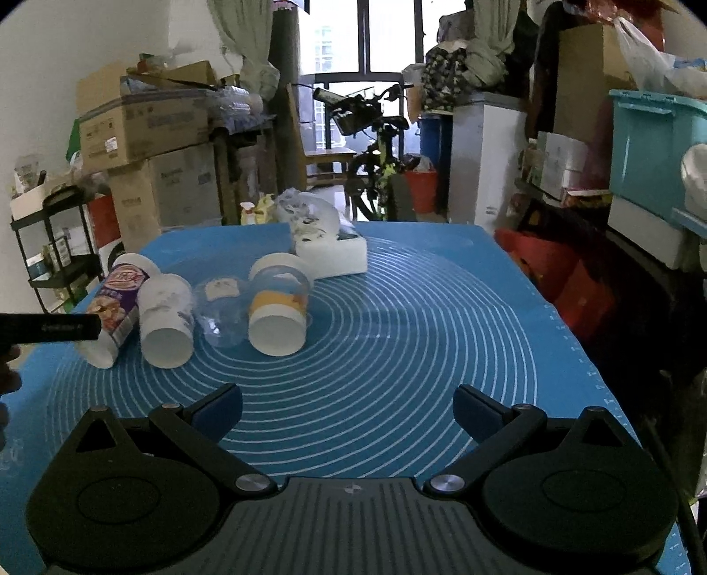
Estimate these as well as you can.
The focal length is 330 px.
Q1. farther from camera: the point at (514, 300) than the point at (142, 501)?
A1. yes

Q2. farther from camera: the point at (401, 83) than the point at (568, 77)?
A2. yes

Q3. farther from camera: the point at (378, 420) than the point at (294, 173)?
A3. no

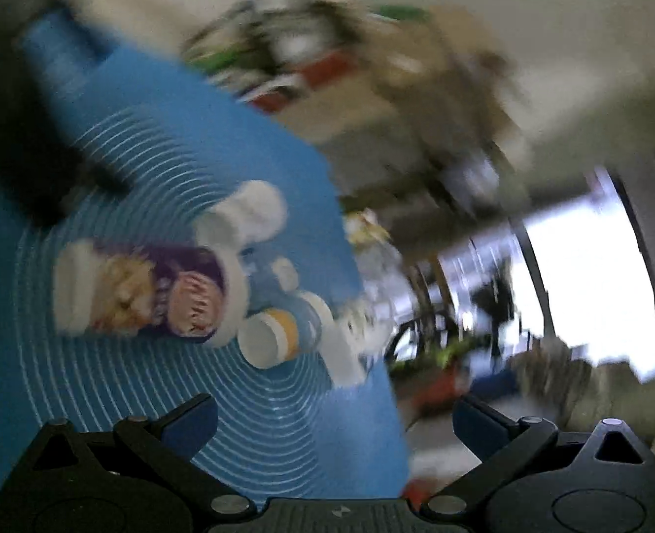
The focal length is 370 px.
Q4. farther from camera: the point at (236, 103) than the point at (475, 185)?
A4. no

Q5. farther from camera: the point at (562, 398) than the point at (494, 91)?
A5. yes

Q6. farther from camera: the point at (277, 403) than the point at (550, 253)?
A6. no

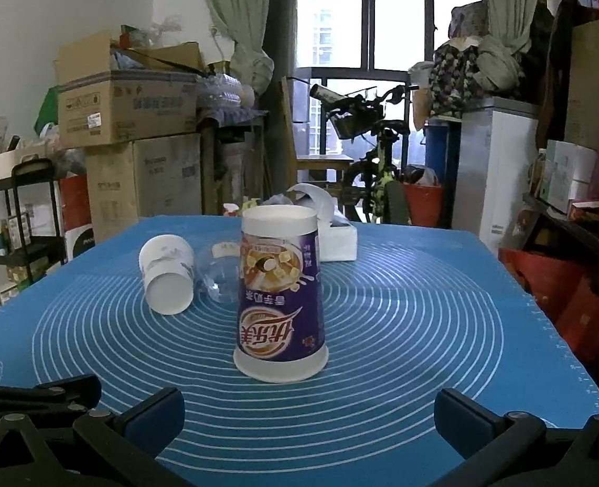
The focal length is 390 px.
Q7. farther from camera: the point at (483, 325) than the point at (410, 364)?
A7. yes

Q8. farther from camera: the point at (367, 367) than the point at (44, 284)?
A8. no

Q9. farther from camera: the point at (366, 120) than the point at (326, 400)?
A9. yes

